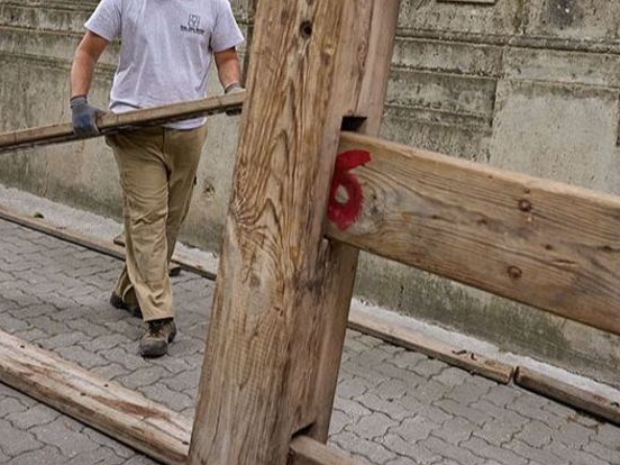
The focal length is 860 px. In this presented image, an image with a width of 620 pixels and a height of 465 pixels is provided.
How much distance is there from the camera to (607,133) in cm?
447

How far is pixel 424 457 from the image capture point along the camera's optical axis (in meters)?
3.59

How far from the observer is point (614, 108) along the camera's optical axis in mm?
4439

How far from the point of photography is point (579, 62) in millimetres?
4545

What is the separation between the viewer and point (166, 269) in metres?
4.51

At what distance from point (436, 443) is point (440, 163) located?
216 centimetres

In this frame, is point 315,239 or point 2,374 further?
point 2,374

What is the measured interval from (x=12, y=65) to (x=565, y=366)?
5.17 meters

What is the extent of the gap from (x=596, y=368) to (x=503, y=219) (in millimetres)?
3049

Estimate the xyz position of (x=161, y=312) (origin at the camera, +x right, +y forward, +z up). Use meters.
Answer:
(-0.76, 4.49, -0.41)

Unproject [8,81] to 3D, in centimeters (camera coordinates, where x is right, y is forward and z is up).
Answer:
(-252, 738, 127)

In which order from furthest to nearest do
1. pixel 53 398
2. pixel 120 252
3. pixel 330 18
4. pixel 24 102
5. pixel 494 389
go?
pixel 24 102, pixel 120 252, pixel 494 389, pixel 53 398, pixel 330 18

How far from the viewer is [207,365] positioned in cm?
227

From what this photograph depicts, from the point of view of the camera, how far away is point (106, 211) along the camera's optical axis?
684cm

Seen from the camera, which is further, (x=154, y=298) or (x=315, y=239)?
(x=154, y=298)

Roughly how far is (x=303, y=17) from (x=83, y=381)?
2.32 metres

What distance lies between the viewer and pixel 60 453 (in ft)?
11.1

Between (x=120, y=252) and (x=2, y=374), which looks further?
(x=120, y=252)

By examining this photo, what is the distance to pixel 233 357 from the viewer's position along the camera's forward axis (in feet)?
7.20

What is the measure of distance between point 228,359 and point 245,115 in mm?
618

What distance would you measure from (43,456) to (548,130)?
9.84ft

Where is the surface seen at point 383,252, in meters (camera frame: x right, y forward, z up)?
(0.17, 1.96, -0.04)

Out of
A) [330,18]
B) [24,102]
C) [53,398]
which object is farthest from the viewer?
[24,102]
